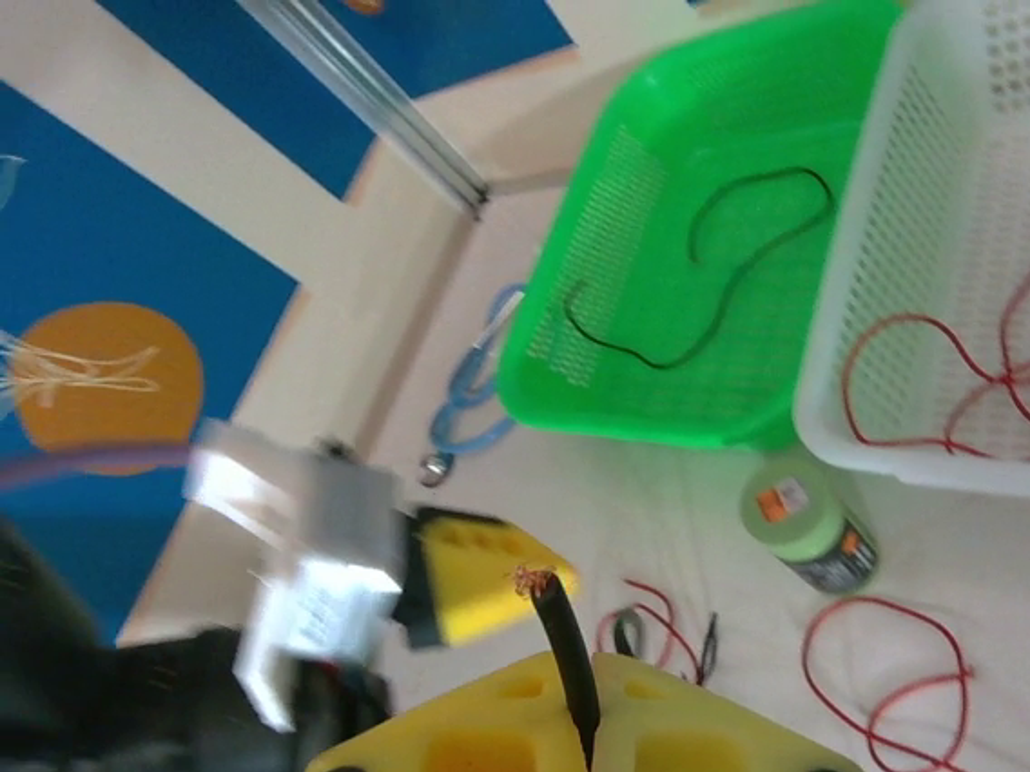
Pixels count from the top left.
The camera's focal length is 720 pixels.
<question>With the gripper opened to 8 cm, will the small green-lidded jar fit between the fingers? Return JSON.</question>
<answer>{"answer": true}</answer>
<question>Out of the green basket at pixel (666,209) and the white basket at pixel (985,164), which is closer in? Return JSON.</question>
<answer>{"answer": "white basket"}</answer>
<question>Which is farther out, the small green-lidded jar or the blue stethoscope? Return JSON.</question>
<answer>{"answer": "blue stethoscope"}</answer>
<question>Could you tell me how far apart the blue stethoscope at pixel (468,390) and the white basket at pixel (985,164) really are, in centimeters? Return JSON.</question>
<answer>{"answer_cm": 49.0}</answer>
